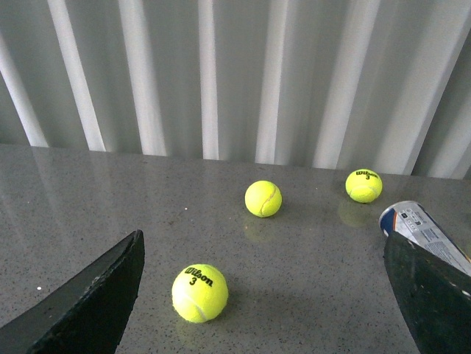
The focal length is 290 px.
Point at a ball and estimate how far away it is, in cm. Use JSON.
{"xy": [200, 293], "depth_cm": 33.0}
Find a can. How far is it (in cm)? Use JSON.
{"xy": [406, 217], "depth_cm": 41.6}
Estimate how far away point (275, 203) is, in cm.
51.9
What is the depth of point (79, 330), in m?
0.066
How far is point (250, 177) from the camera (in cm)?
66.9
